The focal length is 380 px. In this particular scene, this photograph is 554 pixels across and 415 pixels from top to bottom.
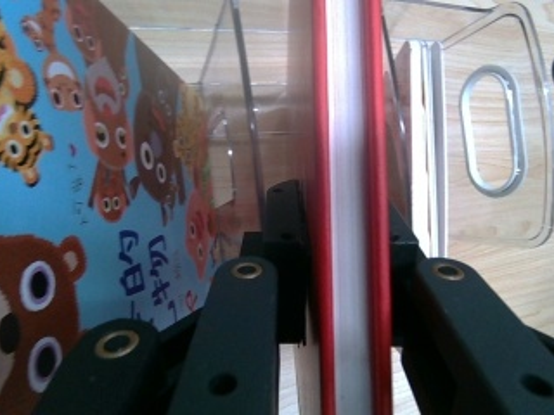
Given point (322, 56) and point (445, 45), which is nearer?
point (322, 56)

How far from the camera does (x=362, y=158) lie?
0.238 ft

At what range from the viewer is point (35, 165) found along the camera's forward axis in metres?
0.094

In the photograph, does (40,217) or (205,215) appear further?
(205,215)

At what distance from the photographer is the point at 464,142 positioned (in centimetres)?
24.7

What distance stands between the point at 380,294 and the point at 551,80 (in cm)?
47.7

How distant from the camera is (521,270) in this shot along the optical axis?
1.271 feet

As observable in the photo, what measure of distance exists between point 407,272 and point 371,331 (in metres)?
0.017

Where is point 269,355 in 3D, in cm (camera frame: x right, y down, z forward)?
(-0.1, 2.1, 5.4)

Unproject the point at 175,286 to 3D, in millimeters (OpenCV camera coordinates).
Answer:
(-49, 38, 182)

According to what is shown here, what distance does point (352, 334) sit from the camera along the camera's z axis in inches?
2.82

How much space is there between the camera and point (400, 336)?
0.268 feet

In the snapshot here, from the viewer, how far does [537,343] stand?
5.4 centimetres

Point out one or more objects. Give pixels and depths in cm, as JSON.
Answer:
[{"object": "red book", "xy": [347, 173], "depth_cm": 7.2}]

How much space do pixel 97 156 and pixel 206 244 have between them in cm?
13.0

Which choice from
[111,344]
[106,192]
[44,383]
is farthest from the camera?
[106,192]

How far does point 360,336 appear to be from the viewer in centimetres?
7.2

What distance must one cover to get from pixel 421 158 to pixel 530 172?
82 millimetres
